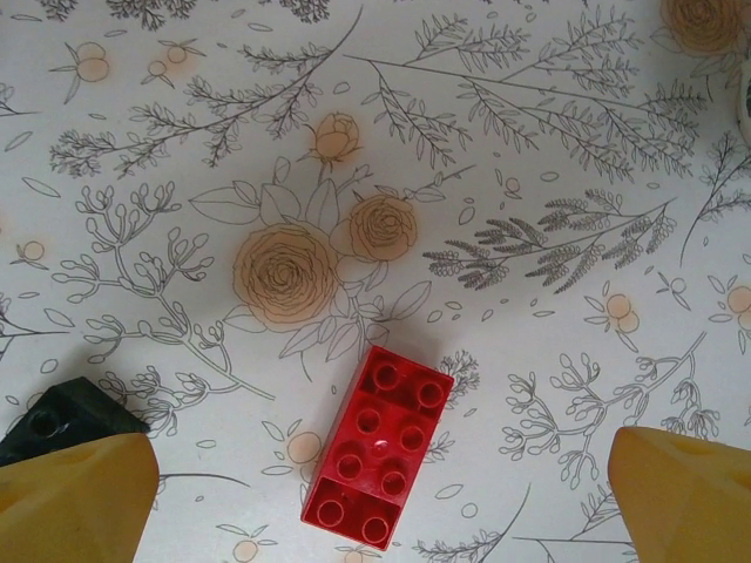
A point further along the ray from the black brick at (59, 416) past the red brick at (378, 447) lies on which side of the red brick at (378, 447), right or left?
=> right
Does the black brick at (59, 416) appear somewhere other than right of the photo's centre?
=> yes
